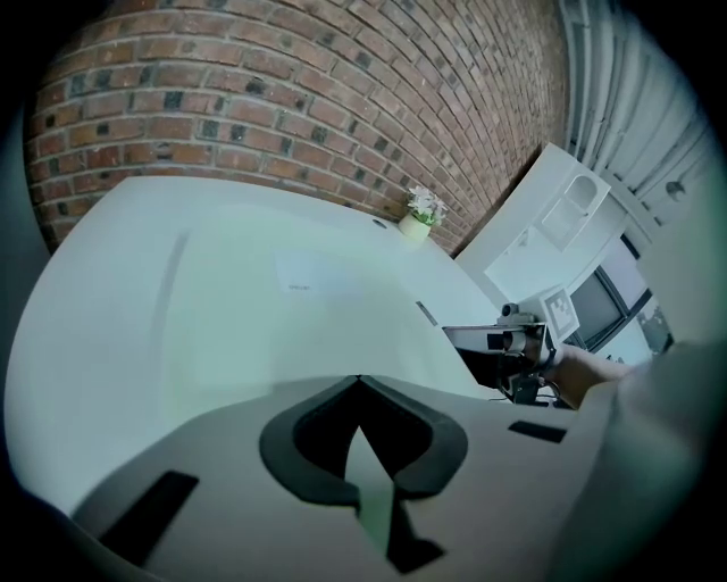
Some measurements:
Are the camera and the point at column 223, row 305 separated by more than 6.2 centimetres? yes
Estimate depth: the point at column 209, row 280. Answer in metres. Looks like 0.155 metres.
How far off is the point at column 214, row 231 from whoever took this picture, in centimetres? 20.3 centimetres or so.
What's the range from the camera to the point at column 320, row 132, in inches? 13.6 inches.
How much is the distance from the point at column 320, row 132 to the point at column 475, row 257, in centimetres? approx 130.7 centimetres
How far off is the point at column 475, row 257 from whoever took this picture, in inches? That's 46.6 inches.
